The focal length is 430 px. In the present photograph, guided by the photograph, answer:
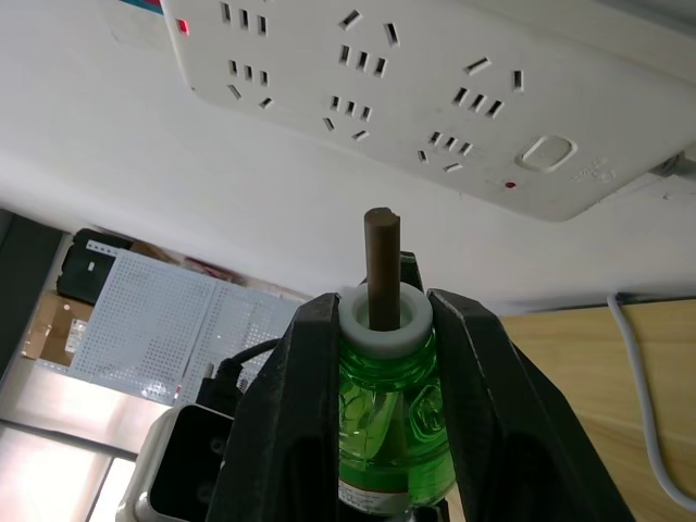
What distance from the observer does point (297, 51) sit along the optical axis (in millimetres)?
147

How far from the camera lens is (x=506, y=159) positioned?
16.7 centimetres

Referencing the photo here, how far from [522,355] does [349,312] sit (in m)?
0.036

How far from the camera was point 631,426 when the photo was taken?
352 mm

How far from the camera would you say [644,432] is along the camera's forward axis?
330 mm

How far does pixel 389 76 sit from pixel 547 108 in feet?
0.173

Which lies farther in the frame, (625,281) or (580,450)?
(625,281)

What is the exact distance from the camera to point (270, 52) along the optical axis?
0.498 ft

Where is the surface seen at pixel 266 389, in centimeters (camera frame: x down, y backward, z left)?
(2.1, -6.8, 1.3)

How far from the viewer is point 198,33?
154 millimetres

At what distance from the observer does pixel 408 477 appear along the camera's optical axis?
97mm

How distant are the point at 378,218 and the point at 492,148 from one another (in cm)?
10.0

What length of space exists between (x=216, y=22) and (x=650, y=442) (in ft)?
1.297

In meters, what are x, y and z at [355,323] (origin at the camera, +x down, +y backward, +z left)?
(0.013, -0.089, -0.001)

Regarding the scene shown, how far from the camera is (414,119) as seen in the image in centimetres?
16.1

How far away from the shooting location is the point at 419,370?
89mm

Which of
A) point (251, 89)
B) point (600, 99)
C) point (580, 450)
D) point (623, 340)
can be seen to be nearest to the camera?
point (580, 450)

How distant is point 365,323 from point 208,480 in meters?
0.114

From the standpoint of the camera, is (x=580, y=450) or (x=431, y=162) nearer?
(x=580, y=450)

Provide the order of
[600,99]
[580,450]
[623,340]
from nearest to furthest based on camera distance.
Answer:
[580,450] → [600,99] → [623,340]

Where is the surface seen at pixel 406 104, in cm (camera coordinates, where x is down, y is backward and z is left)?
(-5.7, -15.5, -2.1)

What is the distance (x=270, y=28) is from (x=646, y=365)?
38.8cm

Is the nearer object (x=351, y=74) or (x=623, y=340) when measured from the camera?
(x=351, y=74)
